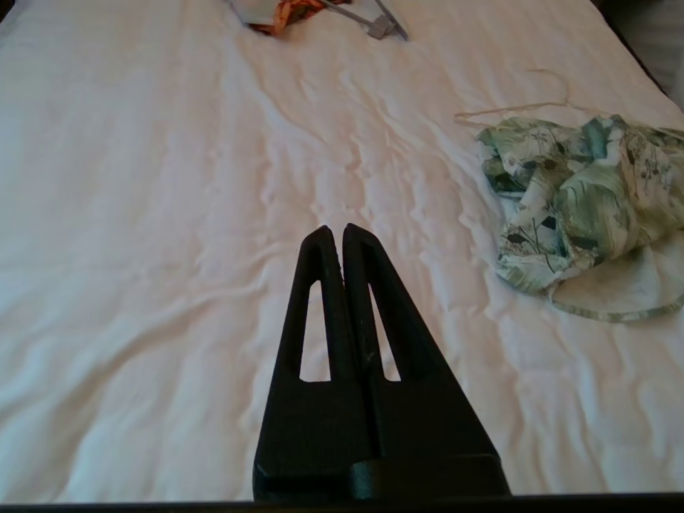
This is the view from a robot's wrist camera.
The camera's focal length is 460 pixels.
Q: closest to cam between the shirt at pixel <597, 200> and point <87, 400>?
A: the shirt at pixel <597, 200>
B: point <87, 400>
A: B
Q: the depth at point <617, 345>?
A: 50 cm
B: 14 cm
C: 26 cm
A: A
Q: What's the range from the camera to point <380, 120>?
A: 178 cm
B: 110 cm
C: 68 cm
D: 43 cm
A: C
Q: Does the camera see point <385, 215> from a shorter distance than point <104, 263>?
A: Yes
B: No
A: B
